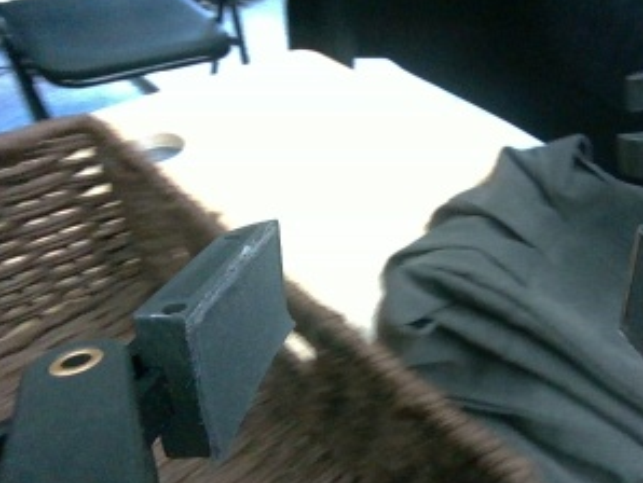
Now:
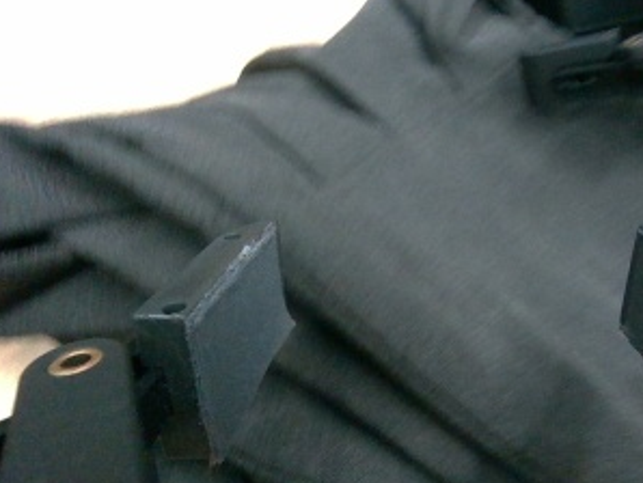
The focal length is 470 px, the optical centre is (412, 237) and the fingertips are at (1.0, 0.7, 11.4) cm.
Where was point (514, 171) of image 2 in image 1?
[607, 268]
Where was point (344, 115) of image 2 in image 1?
[514, 241]
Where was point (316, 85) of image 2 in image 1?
[491, 221]
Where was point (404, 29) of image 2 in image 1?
[528, 183]
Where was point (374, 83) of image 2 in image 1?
[517, 218]
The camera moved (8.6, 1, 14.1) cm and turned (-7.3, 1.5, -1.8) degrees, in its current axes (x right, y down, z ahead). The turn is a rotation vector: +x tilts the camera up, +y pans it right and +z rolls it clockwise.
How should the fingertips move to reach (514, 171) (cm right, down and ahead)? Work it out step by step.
Same point in image 1: (607, 268)
Lens distortion: small
With the camera's turn undone = (607, 268) rotated by (7.3, -1.5, 1.8) degrees = (592, 214)
Disparity in x = 592 − 514 = 78 px
Pixels from centre = 592 − 412 = 180 px
Depth = (focal length × move right − pixels from centre × move ahead) / disparity = (470 × 8.6 − 180 × 14.1) / 78 = (4042 − 2538) / 78 = 1504 / 78 = 19.3 cm
Right of the camera = (x − centre x) × depth / focal length = (514 − 412) × 19.3 / 470 = 4.2 cm
Down from the camera = (y − centre y) × depth / focal length = (171 − 237) × 19.3 / 470 = -2.7 cm
Offset = (right, down, depth) − fingertips = (4.2, -2.7, 19.3) − (1.0, 0.7, 11.4) = (3.2, -3.4, 7.9) cm
Between the fingers? no
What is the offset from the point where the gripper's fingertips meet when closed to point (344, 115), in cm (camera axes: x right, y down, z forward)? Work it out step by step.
Same point in image 1: (514, 241)
Lens distortion: small
With the camera's turn undone = (514, 241) rotated by (7.3, -1.5, 1.8) degrees = (503, 184)
Disparity in x = 503 − 344 = 159 px
Pixels from centre = 503 − 412 = 91 px
Depth = (focal length × move right − pixels from centre × move ahead) / disparity = (470 × 8.6 − 91 × 14.1) / 159 = (4042 − 1283.1) / 159 = 2758.9 / 159 = 17.4 cm
Right of the camera = (x − centre x) × depth / focal length = (344 − 412) × 17.4 / 470 = -2.5 cm
Down from the camera = (y − centre y) × depth / focal length = (115 − 237) × 17.4 / 470 = -4.5 cm
Offset = (right, down, depth) − fingertips = (-2.5, -4.5, 17.4) − (1.0, 0.7, 11.4) = (-3.5, -5.2, 6.0) cm
Between the fingers? no
